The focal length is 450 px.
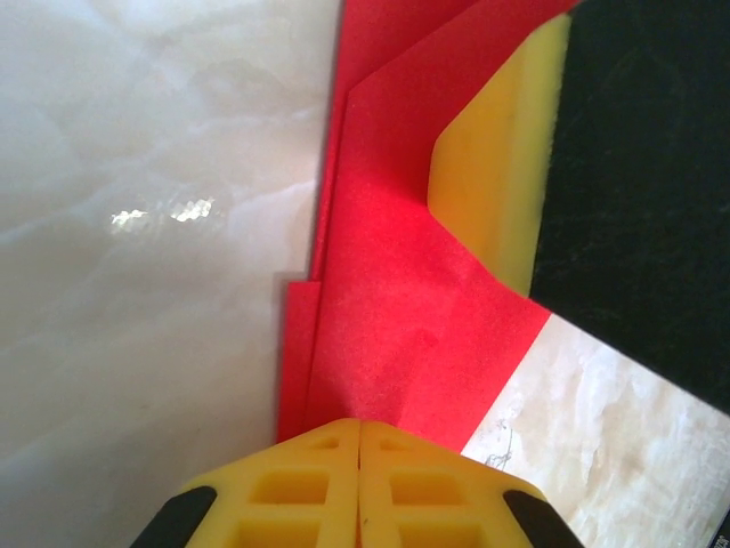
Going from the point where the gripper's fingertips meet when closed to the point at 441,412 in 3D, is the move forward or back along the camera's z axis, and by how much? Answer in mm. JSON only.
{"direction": "forward", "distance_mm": 22}

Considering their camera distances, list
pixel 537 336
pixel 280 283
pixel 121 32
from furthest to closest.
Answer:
pixel 537 336, pixel 280 283, pixel 121 32

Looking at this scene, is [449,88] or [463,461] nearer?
[463,461]

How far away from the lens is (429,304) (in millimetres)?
106

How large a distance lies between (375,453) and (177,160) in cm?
5.7

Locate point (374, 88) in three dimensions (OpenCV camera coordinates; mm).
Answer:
(3, -36, 86)

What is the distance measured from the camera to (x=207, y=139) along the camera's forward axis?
7.2 centimetres

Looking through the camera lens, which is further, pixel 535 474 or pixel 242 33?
pixel 535 474

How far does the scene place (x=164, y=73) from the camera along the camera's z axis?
0.07 metres

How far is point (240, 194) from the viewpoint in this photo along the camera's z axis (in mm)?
77

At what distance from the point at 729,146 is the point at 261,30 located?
0.224 ft

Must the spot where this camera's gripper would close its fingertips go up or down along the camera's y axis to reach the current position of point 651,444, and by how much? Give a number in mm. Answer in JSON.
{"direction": "down", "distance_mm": 50}

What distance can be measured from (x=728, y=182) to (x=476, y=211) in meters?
0.03

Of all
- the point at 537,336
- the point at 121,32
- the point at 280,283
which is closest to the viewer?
the point at 121,32

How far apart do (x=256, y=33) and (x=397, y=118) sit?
30mm

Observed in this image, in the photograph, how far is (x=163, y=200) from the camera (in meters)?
0.07

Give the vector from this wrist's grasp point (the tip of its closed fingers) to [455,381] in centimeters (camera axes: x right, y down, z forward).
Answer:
(2.5, -0.7, 2.3)

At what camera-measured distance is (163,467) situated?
75 millimetres

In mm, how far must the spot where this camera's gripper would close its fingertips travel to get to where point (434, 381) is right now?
27

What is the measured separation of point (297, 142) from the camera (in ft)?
0.27

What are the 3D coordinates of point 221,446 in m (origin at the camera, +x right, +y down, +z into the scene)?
(-0.025, 0.031, 0.081)

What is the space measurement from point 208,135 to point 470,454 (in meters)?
0.11

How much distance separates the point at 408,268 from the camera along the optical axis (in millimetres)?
100

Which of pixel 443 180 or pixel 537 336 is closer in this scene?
pixel 443 180

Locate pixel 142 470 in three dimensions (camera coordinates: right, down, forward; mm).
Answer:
(-35, 31, 73)

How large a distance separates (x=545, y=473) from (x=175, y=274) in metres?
0.15

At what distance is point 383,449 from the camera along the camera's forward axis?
7.7cm
